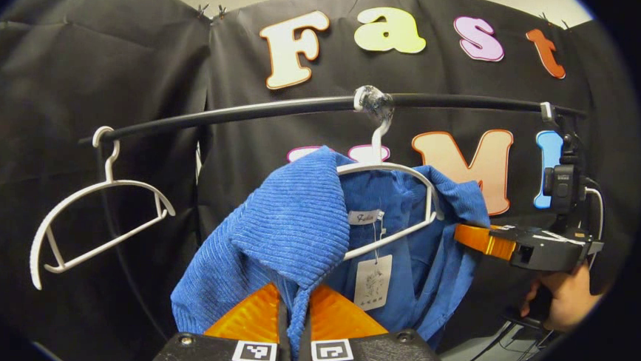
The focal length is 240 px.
Checking point (332, 319) against the black rail located at (233, 113), the farther from the camera turns out to be the black rail located at (233, 113).
Point (233, 171) lies at roughly 75.3 cm from the camera.
The depth gap between point (127, 169) and the farther point (489, 117) is 10.7 cm.
The camera sees point (219, 66) at a depth of 71.9 cm.
Between point (333, 38) and point (224, 192), the greater distance from the camera belongs to point (224, 192).
The Euclidean distance from point (333, 38) to the black rail located at (233, 113) measures 59.6 cm.
distance from point (489, 117) to point (332, 319) is roughly 75.0 cm
